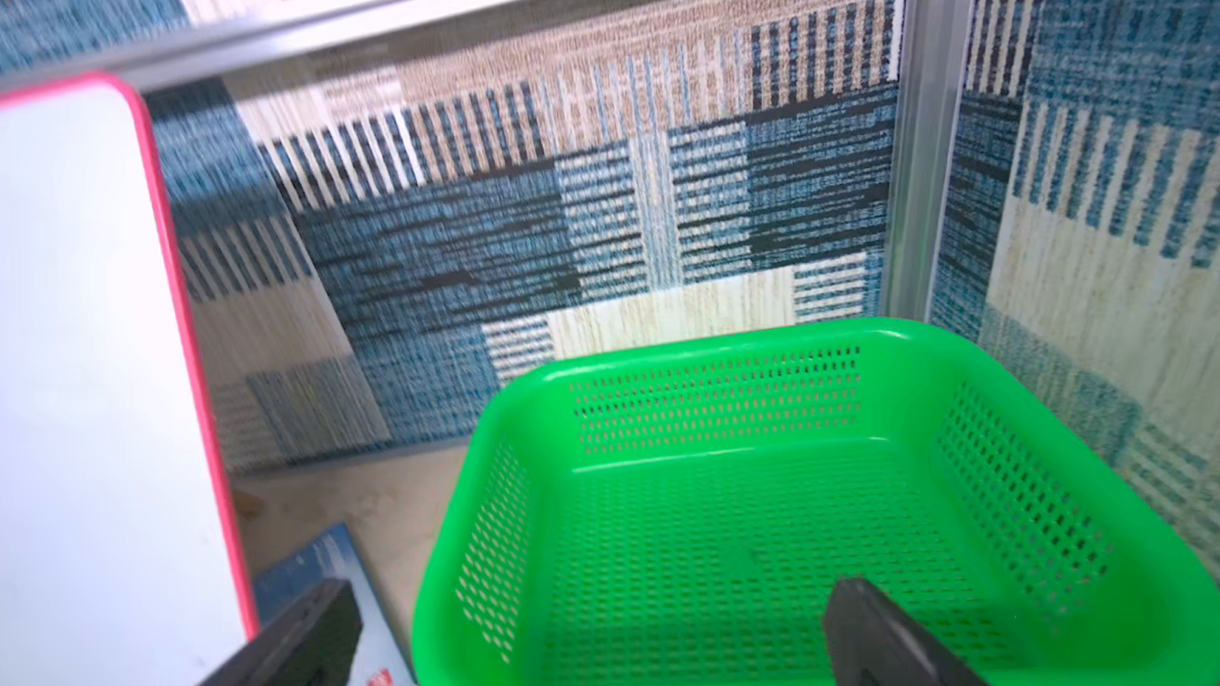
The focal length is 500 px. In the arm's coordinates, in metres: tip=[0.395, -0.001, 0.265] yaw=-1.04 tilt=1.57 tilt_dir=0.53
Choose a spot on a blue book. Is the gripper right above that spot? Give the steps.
Blue book: pixel (381, 679)
Where the gripper would land: below the picture
Error right in the picture ≈ -0.194 m
Error up in the picture ≈ 0.139 m
Picture right, in the arm's axes = (cos(yaw), sin(yaw)) = (cos(-1.04), sin(-1.04)) = (0.506, -0.862)
Picture up, in the arm's axes = (-sin(yaw), cos(yaw)) = (0.862, 0.506)
Move = error right × picture right + error up × picture up = -0.194 × (0.506, -0.862) + 0.139 × (0.862, 0.506) = (0.022, 0.238) m
New position = tip + move = (0.395, -0.001) + (0.022, 0.238) = (0.417, 0.237) m
Length of the move = √(0.022² + 0.238²) = 0.239 m
Lined up (within 0.02 m)? 0.239 ≥ 0.02, so no
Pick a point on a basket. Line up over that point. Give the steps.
Basket: pixel (682, 483)
Where the gripper would land: below the picture
Error right in the picture ≈ 0.031 m
Error up in the picture ≈ 0.264 m
Picture right, in the arm's axes = (cos(yaw), sin(yaw)) = (cos(-1.04), sin(-1.04)) = (0.506, -0.862)
Picture up, in the arm's axes = (-sin(yaw), cos(yaw)) = (0.862, 0.506)
Move = error right × picture right + error up × picture up = 0.031 × (0.506, -0.862) + 0.264 × (0.862, 0.506) = (0.243, 0.107) m
New position = tip + move = (0.395, -0.001) + (0.243, 0.107) = (0.638, 0.106) m
Length of the move = √(0.243² + 0.107²) = 0.266 m
Lined up before moving (within 0.02 m)? 0.266 ≥ 0.02, so no
